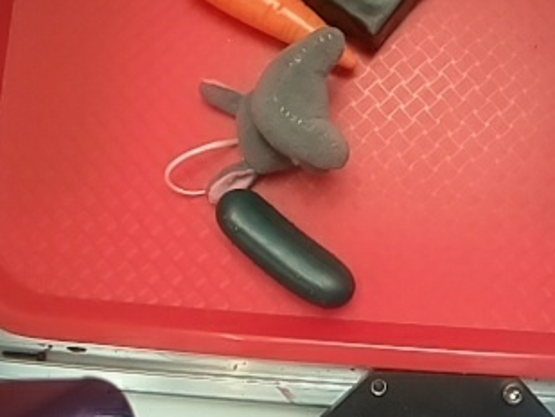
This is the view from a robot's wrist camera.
Taking 20 cm as the threshold, is the surface at (178,338) beyond it from the camera? Yes
What distance separates the surface at (460,232) from the camera (centimeters)? 27.2 cm
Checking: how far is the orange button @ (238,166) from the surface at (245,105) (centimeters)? I can't answer that: there isn't an orange button in the photo.
